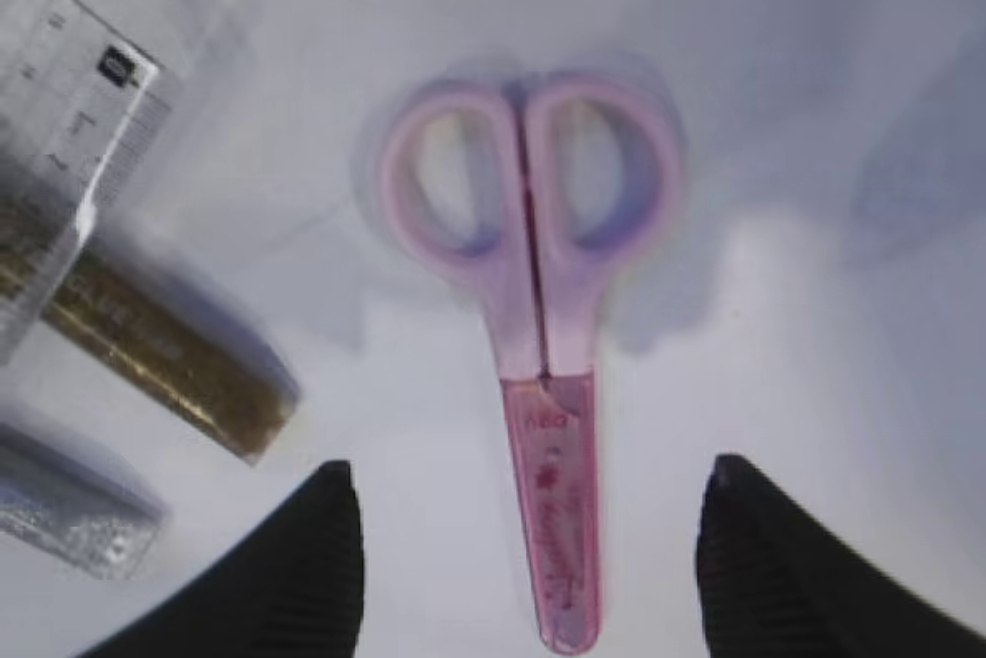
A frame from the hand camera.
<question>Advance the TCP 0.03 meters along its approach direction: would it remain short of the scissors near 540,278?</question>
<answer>Yes</answer>
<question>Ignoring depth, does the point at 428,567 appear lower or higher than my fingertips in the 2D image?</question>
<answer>Lower</answer>
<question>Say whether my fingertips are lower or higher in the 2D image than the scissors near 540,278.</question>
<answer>Lower</answer>
